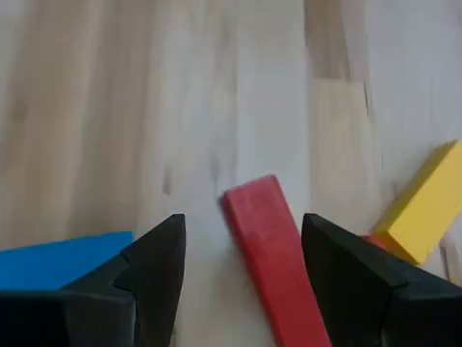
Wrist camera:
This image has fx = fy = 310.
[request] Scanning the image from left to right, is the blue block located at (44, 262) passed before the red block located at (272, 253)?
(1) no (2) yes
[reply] 2
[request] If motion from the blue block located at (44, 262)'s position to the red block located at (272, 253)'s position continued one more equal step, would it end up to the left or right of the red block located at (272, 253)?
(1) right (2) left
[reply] 1
